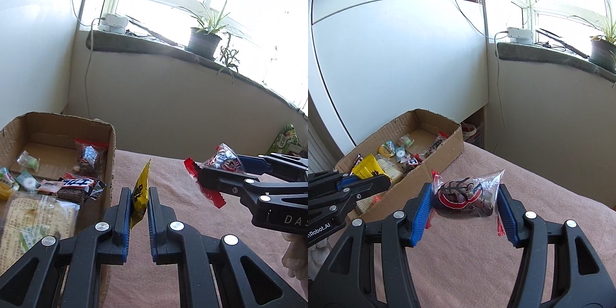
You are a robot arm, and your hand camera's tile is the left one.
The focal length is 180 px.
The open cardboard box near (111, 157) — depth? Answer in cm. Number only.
22.3
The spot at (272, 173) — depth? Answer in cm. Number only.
16.4
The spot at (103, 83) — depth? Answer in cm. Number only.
61.5
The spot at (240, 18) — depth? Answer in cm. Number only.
105.6
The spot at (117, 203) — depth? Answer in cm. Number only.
23.2
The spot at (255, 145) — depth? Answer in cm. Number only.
91.9
